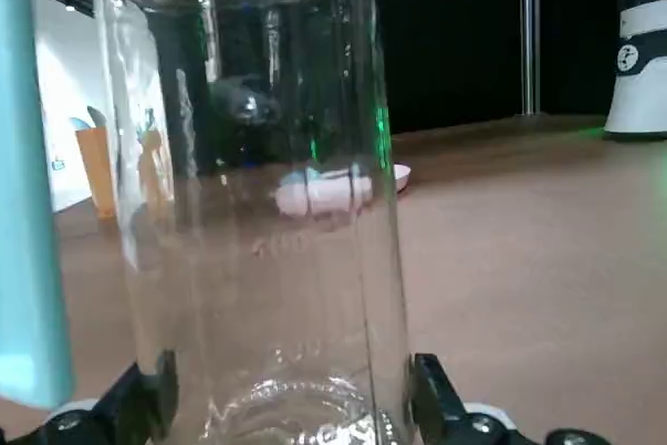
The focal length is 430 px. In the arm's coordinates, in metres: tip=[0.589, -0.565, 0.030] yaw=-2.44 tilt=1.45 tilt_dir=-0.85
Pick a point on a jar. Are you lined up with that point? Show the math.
Jar: pixel (252, 167)
Going straight down, the gripper lands at: (305, 429)
Gap right in the picture: about 0.005 m (measured parallel to the ground, though from here the point appears left of the landing spot)
Gap up in the picture: about -0.034 m (measured parallel to the ground, though from here the point appears above the landing spot)
Picture right, in the arm's axes = (cos(yaw), sin(yaw)) = (cos(-2.44), sin(-2.44)) = (-0.764, -0.645)
Picture up, in the arm's axes = (-sin(yaw), cos(yaw)) = (0.645, -0.764)
Move = gap right * picture right + gap up * picture up = 0.005 * (-0.764, -0.645) + (-0.034) * (0.645, -0.764) = (-0.026, 0.023) m
New position = tip + move = (0.589, -0.565) + (-0.026, 0.023) = (0.563, -0.542) m
Length of the move = sqrt((-0.026)^2 + 0.023^2) = 0.035 m
Lined up (within 0.02 m)? 0.035 >= 0.02, so no
